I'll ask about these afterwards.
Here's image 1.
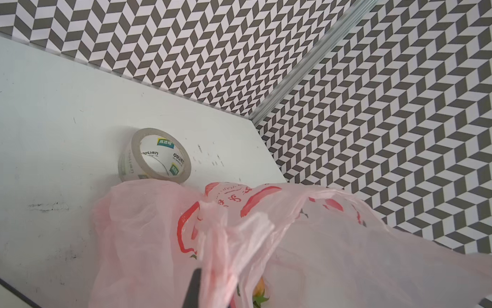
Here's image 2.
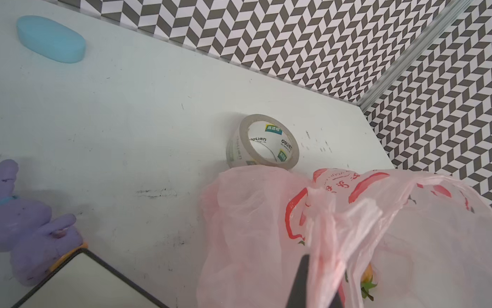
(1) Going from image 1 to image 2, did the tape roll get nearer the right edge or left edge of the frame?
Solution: right edge
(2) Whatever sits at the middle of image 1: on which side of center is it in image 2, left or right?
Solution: right
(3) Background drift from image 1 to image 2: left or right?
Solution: right
